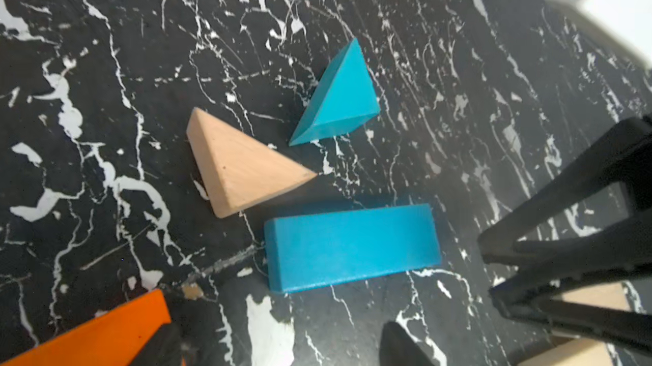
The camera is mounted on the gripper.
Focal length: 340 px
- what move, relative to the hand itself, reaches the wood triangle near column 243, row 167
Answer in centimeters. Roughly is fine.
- From the current fingertip position, the wood triangle near column 243, row 167 is reached by moving 2 cm left, 2 cm up and 6 cm forward.
